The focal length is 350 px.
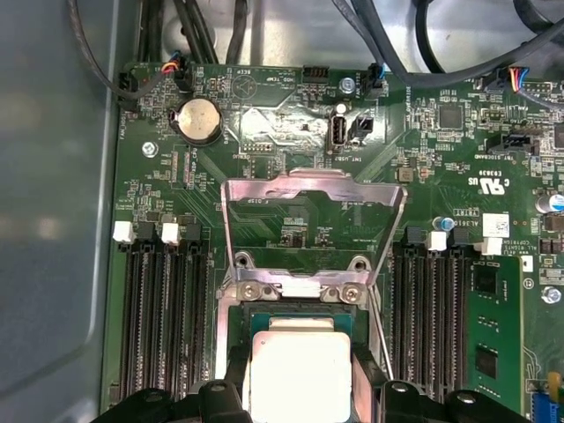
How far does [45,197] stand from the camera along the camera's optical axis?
12.1cm

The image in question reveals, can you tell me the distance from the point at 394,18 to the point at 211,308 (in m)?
0.180

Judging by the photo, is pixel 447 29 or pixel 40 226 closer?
pixel 40 226

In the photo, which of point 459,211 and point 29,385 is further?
point 459,211

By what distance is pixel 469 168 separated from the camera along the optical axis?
170mm

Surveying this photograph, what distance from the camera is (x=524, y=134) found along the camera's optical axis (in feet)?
0.555

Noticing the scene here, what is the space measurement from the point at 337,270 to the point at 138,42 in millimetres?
156

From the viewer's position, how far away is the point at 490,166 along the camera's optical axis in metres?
0.170

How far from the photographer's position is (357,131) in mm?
163

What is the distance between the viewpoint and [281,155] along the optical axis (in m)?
0.169

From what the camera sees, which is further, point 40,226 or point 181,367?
point 181,367

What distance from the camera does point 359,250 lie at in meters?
0.166

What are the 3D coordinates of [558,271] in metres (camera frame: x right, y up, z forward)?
(0.134, -0.027, 0.167)

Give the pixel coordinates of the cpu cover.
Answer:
(308, 187)

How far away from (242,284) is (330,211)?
5.3 centimetres

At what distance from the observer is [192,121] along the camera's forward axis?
0.164m

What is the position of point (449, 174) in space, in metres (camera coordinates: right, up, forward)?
(0.083, 0.020, 0.170)

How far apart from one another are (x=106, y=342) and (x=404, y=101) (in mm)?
182
